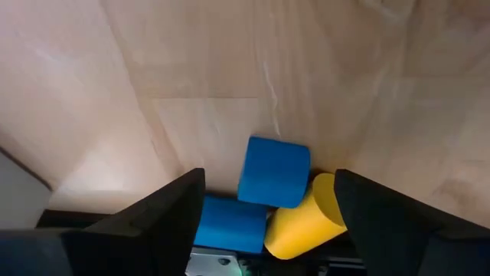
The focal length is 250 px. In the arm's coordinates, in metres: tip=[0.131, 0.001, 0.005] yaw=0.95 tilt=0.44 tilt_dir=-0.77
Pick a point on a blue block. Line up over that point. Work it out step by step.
Blue block: at (272, 184)
Going straight down, the gripper lands at: (270, 171)
Gap right in the picture ≈ 0.002 m
Gap up in the picture ≈ -0.005 m
Picture right, in the arm's axes = (cos(yaw), sin(yaw)) = (cos(0.95), sin(0.95)) = (0.582, 0.813)
Picture up, in the arm's axes = (-sin(yaw), cos(yaw)) = (-0.813, 0.582)
Move = gap right * picture right + gap up * picture up = 0.002 * (0.582, 0.813) + (-0.005) * (-0.813, 0.582) = (0.005, -0.001) m
Target = tip + move = (0.131, 0.001) + (0.005, -0.001) = (0.136, 0.000) m
Length of the move = sqrt(0.005^2 + (-0.001)^2) = 0.005 m
Lined up before moving (within 0.02 m)? 0.005 < 0.02, so yes
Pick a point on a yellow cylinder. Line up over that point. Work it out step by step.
Yellow cylinder: at (305, 225)
Going straight down, the gripper lands at: (270, 171)
Gap right in the picture ≈ 0.021 m
Gap up in the picture ≈ -0.031 m
Picture right, in the arm's axes = (cos(yaw), sin(yaw)) = (cos(0.95), sin(0.95)) = (0.582, 0.813)
Picture up, in the arm's axes = (-sin(yaw), cos(yaw)) = (-0.813, 0.582)
Move = gap right * picture right + gap up * picture up = 0.021 * (0.582, 0.813) + (-0.031) * (-0.813, 0.582) = (0.037, -0.001) m
Target = tip + move = (0.131, 0.001) + (0.037, -0.001) = (0.168, 0.000) m
Length of the move = sqrt(0.037^2 + (-0.001)^2) = 0.037 m
Lined up before moving (within 0.02 m)? 0.037 >= 0.02, so no
